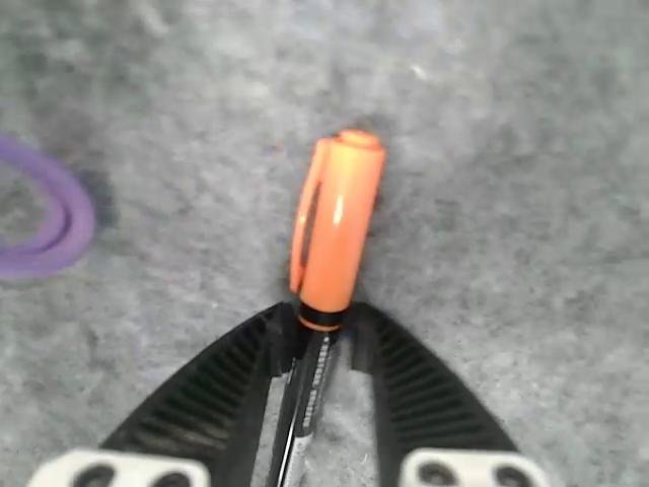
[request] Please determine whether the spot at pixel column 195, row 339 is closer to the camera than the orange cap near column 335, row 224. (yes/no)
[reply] no
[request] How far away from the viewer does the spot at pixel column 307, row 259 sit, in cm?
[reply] 13.3 cm
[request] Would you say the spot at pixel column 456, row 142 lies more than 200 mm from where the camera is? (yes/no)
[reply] no
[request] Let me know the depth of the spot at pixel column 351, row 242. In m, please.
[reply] 0.124 m
